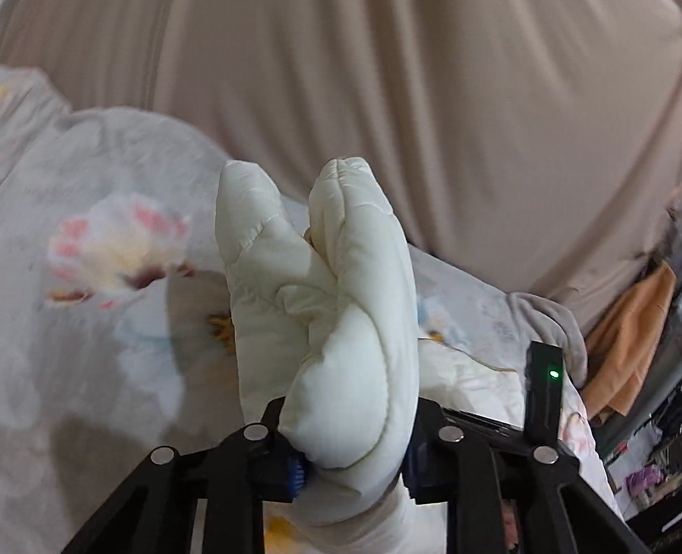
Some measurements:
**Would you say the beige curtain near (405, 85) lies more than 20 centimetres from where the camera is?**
yes

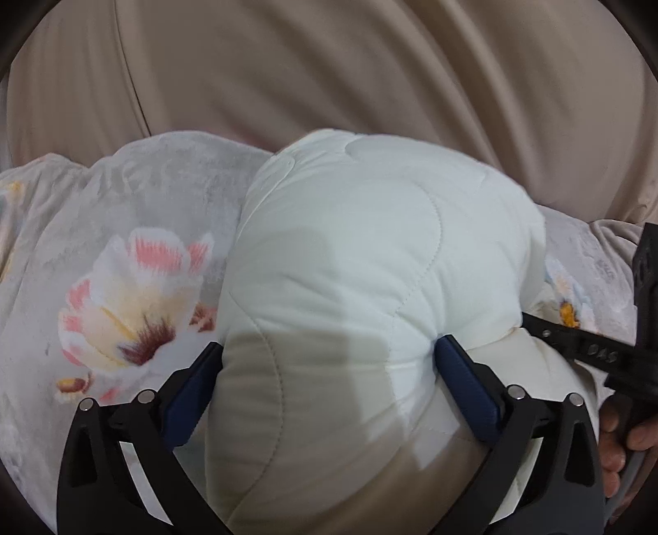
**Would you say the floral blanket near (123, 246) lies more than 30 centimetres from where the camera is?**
no

